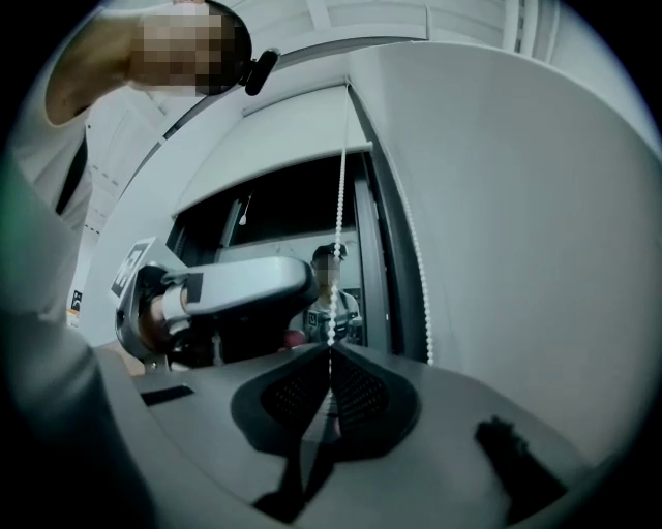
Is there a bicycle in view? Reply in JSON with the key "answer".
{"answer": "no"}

What's the 3D distance point <250, 137> to the point near <269, 144>? Tell me briefly.
Around 0.196 meters.

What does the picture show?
A fisheye view shows a dark gripper near a beaded cord in front of a window with a pale roller blind, with a person at the upper left.

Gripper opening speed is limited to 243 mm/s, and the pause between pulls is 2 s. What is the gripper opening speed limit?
The gripper opening speed limit is 243 mm/s.

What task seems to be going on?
The gripper seems to be working the beaded cord of a window blind.

Find the distance between the point near <269, 144> and the camera. Answer in a sentence.
The camera is 0.432 meters from the point near <269, 144>.

